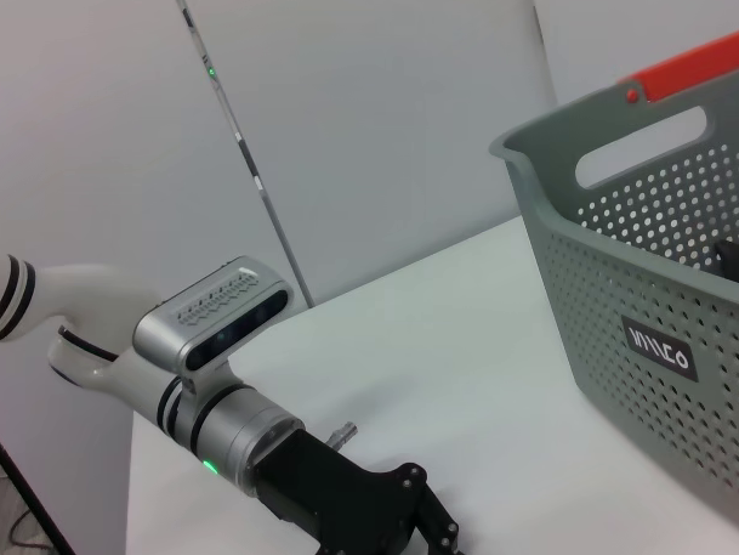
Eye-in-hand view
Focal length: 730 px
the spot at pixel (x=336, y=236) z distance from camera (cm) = 86.9
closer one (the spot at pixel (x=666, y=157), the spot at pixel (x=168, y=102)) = spot at pixel (x=666, y=157)
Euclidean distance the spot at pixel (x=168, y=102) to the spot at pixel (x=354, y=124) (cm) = 20.1
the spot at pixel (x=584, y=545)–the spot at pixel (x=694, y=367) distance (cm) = 12.7
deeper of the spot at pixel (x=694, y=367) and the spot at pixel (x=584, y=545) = spot at pixel (x=584, y=545)
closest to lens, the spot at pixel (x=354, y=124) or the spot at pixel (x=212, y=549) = spot at pixel (x=212, y=549)
